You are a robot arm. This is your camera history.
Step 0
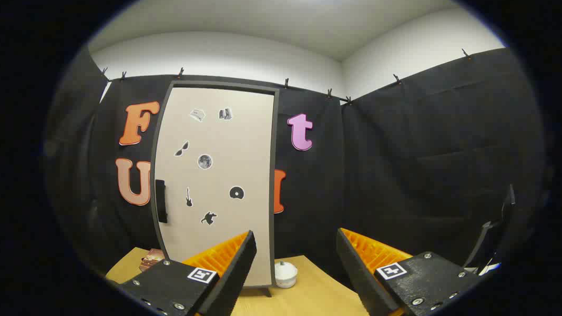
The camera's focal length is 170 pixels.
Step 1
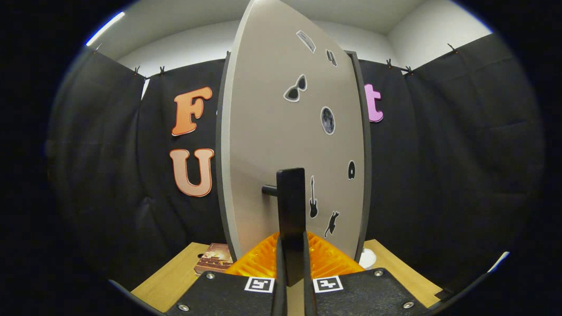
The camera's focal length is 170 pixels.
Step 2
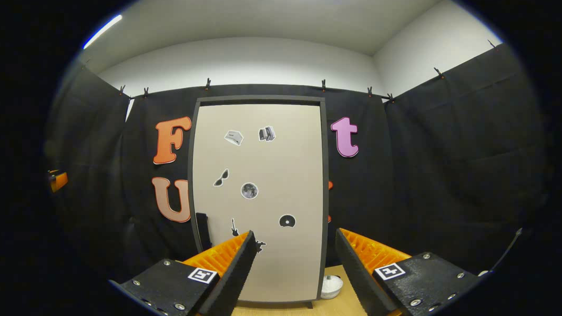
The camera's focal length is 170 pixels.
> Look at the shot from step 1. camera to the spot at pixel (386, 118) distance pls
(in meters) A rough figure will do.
about 0.85 m
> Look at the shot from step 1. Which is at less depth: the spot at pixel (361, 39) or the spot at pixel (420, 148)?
the spot at pixel (420, 148)
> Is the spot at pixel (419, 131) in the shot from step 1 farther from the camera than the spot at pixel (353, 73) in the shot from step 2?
no
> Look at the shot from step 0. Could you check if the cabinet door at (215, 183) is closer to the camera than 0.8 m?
yes
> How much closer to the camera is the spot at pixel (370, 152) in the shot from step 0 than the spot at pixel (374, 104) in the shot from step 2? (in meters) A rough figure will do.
0.17 m
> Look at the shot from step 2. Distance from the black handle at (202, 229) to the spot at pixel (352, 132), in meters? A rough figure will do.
about 1.03 m
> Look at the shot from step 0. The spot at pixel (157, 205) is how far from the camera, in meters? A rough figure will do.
about 0.39 m
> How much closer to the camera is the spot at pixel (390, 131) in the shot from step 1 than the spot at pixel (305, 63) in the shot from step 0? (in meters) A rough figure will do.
0.93 m
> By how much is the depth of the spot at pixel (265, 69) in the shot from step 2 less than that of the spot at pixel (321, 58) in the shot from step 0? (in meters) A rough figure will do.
0.56 m
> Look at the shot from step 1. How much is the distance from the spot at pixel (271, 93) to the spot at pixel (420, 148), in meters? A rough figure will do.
about 1.13 m
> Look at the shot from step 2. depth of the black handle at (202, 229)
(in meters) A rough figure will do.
about 0.35 m
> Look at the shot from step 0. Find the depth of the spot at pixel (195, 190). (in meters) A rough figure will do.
about 0.46 m
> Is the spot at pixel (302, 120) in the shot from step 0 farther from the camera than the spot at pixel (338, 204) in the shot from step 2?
yes
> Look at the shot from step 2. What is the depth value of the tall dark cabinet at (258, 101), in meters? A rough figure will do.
about 0.41 m
